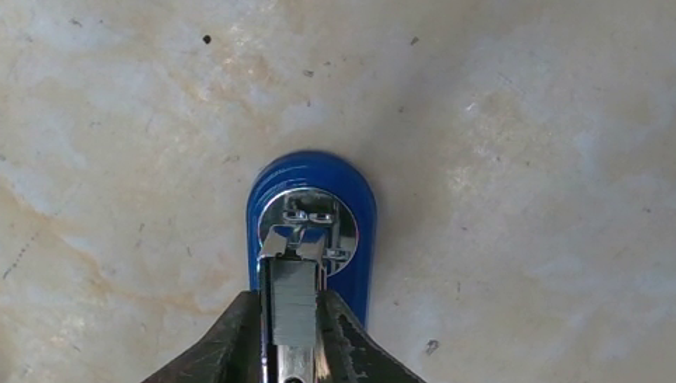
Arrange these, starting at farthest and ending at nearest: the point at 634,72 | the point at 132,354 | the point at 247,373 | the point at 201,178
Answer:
the point at 132,354, the point at 201,178, the point at 634,72, the point at 247,373

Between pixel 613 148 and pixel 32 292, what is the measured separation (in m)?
0.186

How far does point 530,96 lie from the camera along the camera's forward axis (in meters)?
0.162

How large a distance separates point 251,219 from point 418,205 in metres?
0.048

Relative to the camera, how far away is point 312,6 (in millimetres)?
159

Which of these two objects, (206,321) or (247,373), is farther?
(206,321)

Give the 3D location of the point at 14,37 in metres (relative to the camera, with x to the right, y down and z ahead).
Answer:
(-0.092, -0.044, 0.168)

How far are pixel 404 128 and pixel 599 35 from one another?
2.08 inches

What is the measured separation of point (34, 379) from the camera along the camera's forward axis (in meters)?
0.213

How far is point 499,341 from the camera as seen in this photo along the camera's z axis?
0.618 ft

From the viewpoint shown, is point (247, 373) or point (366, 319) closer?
point (247, 373)

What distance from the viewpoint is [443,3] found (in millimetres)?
156

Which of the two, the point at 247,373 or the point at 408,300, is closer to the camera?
the point at 247,373

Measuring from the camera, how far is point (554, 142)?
0.165 metres

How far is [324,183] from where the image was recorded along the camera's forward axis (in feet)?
0.548

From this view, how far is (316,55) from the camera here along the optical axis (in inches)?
6.42

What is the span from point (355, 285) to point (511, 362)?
2.25 inches

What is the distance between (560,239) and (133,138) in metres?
0.126

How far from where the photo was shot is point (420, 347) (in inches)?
7.56

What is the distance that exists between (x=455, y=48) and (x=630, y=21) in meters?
0.042

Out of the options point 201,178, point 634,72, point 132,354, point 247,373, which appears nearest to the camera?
point 247,373

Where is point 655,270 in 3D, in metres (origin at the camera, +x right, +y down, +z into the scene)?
(0.090, 0.022, 0.175)

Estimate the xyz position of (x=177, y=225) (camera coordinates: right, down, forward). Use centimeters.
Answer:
(-5.0, 1.0, 18.5)
